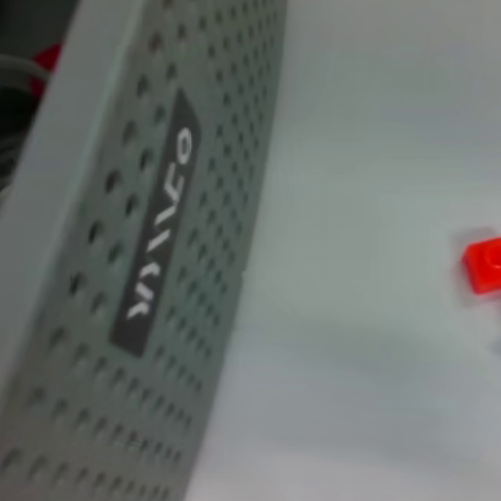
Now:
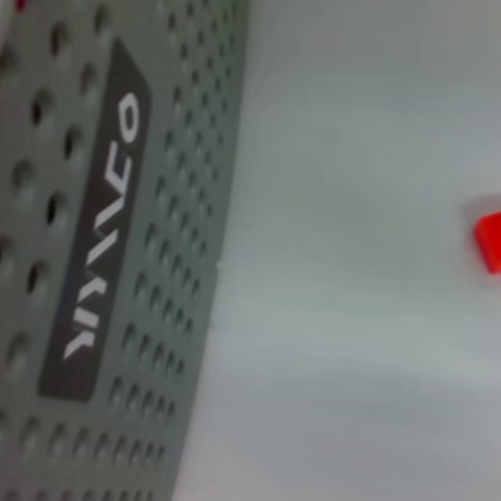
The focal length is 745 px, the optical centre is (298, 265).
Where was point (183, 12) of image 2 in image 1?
[228, 69]
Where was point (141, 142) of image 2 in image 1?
[191, 165]
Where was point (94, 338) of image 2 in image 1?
[148, 309]
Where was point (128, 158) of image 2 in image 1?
[181, 176]
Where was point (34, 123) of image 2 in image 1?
[123, 144]
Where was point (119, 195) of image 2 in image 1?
[173, 202]
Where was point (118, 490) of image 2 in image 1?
[155, 440]
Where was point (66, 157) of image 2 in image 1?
[141, 170]
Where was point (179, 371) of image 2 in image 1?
[206, 357]
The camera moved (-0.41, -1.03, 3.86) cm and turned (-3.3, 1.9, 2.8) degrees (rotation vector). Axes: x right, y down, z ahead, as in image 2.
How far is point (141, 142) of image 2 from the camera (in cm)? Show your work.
Match in image 1: (191, 165)
Lens distortion: small
Corrected for the turn = (191, 165) rotated by (3.3, -1.9, -2.8) degrees = (159, 126)
Shift in x = 159 - 141 = 18 px
Pixels from centre = 159 - 298 = -139 px
Depth = (focal length * move right - pixels from centre * move ahead) / shift = (745 * (-0.41) - (-139) * 3.86) / 18 = (-305.45 - (-536.54)) / 18 = 231.09 / 18 = 12.8 cm
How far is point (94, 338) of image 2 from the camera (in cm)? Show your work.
Match in image 1: (148, 309)
Lens distortion: small
Corrected for the turn = (148, 309) rotated by (3.3, -1.9, -2.8) degrees = (124, 274)
Shift in y = 274 - 338 = -64 px
Pixels from centre = 274 - 265 = 9 px
Depth = (focal length * move down - pixels from centre * move ahead) / shift = (745 * (-1.03) - 9 * 3.86) / (-64) = (-767.35 - 34.74) / (-64) = -802.09 / (-64) = 12.5 cm
